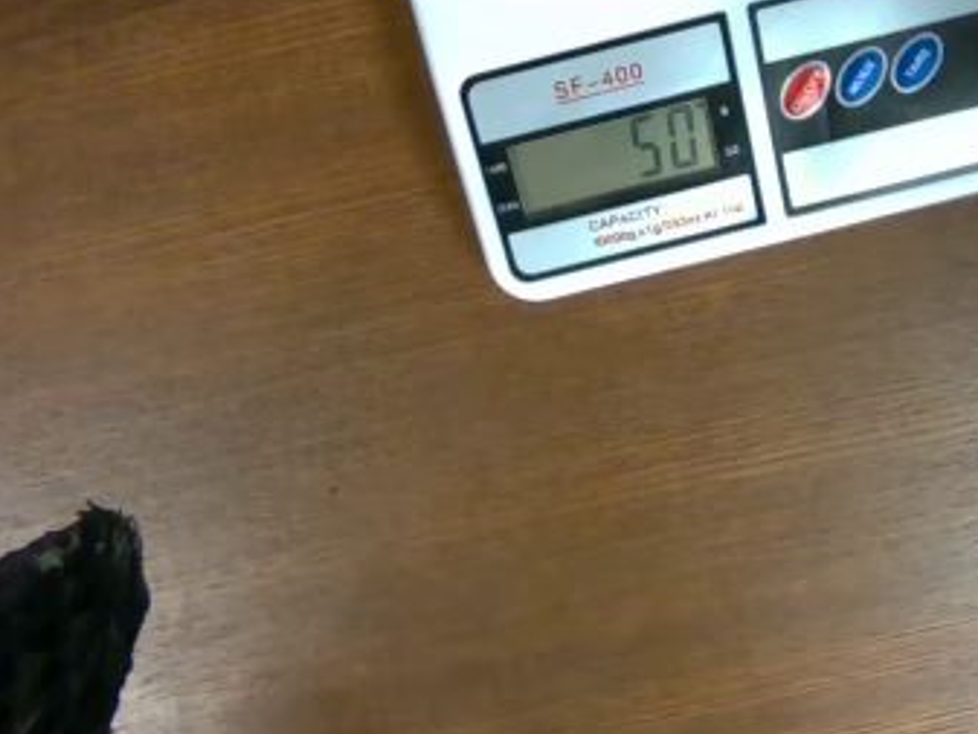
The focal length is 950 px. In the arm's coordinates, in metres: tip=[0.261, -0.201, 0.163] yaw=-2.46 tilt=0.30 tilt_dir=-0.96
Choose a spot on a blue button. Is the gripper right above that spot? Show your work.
Blue button: at (924, 53)
Where the gripper would land: (583, 283)
Offset right in the picture ≈ 0.085 m
Offset up in the picture ≈ 0.061 m
Picture right, in the arm's axes = (cos(yaw), sin(yaw)) = (cos(-2.46), sin(-2.46)) = (-0.777, -0.630)
Picture up, in the arm's axes = (-sin(yaw), cos(yaw)) = (0.630, -0.777)
Move = offset right × picture right + offset up × picture up = 0.085 × (-0.777, -0.630) + 0.061 × (0.630, -0.777) = (-0.028, -0.101) m
Goal = tip + move = (0.261, -0.201) + (-0.028, -0.101) = (0.233, -0.302) m
Length of the move = √((-0.028)² + (-0.101)²) = 0.105 m
Lined up (within 0.02 m)? 0.105 ≥ 0.02, so no
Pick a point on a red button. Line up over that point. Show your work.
Red button: at (808, 85)
Where the gripper would land: (583, 283)
Offset right in the picture ≈ 0.056 m
Offset up in the picture ≈ 0.052 m
Picture right, in the arm's axes = (cos(yaw), sin(yaw)) = (cos(-2.46), sin(-2.46)) = (-0.777, -0.630)
Picture up, in the arm's axes = (-sin(yaw), cos(yaw)) = (0.630, -0.777)
Move = offset right × picture right + offset up × picture up = 0.056 × (-0.777, -0.630) + 0.052 × (0.630, -0.777) = (-0.011, -0.076) m
Goal = tip + move = (0.261, -0.201) + (-0.011, -0.076) = (0.250, -0.277) m
Length of the move = √((-0.011)² + (-0.076)²) = 0.077 m
Lined up already (within 0.02 m)? 0.077 ≥ 0.02, so no
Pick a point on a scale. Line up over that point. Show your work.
Scale: at (735, 27)
Where the gripper would land: (583, 283)
Offset right in the picture ≈ 0.037 m
Offset up in the picture ≈ 0.066 m
Picture right, in the arm's axes = (cos(yaw), sin(yaw)) = (cos(-2.46), sin(-2.46)) = (-0.777, -0.630)
Picture up, in the arm's axes = (-sin(yaw), cos(yaw)) = (0.630, -0.777)
Move = offset right × picture right + offset up × picture up = 0.037 × (-0.777, -0.630) + 0.066 × (0.630, -0.777) = (0.013, -0.075) m
Goal = tip + move = (0.261, -0.201) + (0.013, -0.075) = (0.274, -0.276) m
Length of the move = √(0.013² + (-0.075)²) = 0.076 m
Lined up already (within 0.02 m)? 0.076 ≥ 0.02, so no
